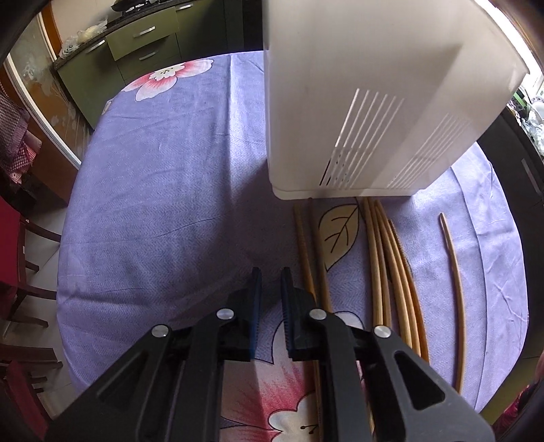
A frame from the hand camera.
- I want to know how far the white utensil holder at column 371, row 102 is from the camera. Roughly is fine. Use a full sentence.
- The depth of the white utensil holder at column 371, row 102 is 7 cm.
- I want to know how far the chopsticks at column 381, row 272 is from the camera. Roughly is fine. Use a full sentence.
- The depth of the chopsticks at column 381, row 272 is 13 cm.
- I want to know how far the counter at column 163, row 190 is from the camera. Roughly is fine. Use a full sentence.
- The depth of the counter at column 163, row 190 is 15 cm.
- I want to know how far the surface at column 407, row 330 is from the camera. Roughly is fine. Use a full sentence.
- The depth of the surface at column 407, row 330 is 11 cm.
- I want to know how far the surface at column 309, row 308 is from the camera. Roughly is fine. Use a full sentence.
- The depth of the surface at column 309, row 308 is 9 cm.
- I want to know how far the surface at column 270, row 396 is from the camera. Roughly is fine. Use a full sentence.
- The depth of the surface at column 270, row 396 is 10 cm.
